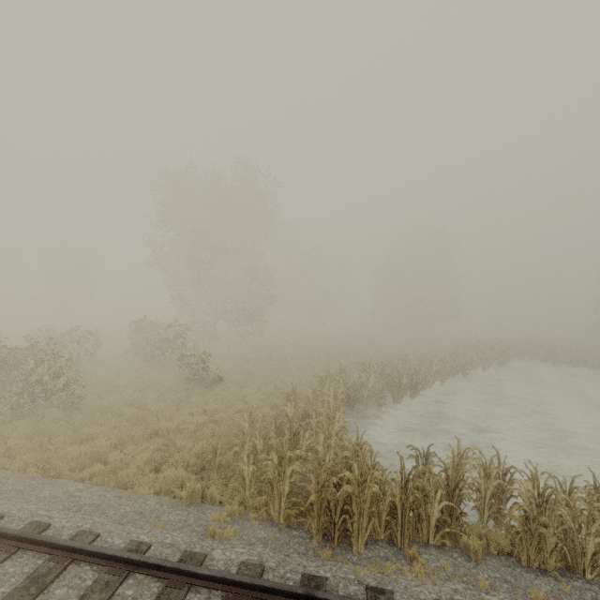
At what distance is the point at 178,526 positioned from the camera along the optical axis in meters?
6.01

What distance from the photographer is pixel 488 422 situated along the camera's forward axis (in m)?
14.3

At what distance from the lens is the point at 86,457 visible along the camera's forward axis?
822 centimetres

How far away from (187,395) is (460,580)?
12.7 m

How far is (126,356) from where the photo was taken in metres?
20.4

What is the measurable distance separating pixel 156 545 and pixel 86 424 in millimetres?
7164

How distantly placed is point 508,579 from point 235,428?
7964mm

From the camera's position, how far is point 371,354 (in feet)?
87.7

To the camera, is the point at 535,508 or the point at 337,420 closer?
the point at 535,508

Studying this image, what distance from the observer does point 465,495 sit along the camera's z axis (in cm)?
629

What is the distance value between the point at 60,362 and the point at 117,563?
9.57 metres

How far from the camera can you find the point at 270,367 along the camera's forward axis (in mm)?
19531

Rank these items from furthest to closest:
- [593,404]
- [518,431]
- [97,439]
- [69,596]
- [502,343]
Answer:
1. [502,343]
2. [593,404]
3. [518,431]
4. [97,439]
5. [69,596]

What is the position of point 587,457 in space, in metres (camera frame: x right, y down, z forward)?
(11.02, 6.06, 11.51)

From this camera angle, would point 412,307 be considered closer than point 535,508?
No

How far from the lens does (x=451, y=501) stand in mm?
6430

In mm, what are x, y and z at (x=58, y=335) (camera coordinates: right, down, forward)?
(-15201, 2214, 18891)

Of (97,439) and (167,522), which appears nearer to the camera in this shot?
(167,522)

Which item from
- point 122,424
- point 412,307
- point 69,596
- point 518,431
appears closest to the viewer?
point 69,596
